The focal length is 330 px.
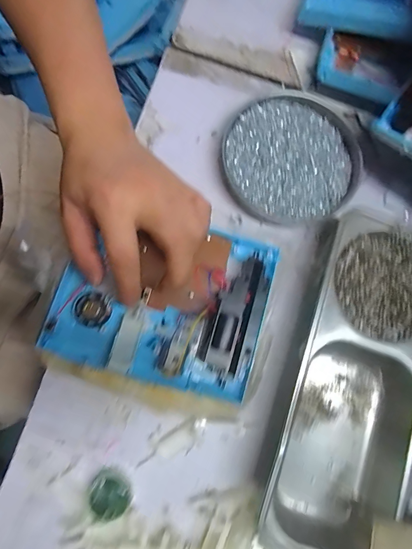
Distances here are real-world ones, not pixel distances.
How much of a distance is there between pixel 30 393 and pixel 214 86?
381 mm

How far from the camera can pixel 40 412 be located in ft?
0.894

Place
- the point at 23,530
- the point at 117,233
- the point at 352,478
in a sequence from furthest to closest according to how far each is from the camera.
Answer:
1. the point at 352,478
2. the point at 23,530
3. the point at 117,233

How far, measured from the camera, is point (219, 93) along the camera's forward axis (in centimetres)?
35.5

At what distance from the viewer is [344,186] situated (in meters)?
0.329

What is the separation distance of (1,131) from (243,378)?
34.4cm

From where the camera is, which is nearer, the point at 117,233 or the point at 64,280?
the point at 117,233

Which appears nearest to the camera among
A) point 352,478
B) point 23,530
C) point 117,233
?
point 117,233

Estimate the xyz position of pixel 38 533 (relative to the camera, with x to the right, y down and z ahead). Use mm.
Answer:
(-132, 203, 259)

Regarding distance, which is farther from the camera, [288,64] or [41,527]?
[288,64]

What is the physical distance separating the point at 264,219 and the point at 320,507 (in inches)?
10.26

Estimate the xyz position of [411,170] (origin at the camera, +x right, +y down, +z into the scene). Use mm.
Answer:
(216, -110, 347)

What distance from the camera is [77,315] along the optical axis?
0.261 m

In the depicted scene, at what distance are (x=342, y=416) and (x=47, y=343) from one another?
0.259 meters

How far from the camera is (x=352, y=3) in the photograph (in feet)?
1.061

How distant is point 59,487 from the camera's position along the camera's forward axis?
0.877ft

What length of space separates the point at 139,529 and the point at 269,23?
1.677 ft

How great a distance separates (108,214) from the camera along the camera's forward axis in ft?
0.703

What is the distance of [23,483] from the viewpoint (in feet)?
0.873

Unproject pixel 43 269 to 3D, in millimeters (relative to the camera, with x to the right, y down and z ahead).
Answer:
(-133, -4, 271)

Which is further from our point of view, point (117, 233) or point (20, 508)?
point (20, 508)

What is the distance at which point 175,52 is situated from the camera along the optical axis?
13.92 inches

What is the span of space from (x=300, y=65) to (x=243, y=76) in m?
0.064
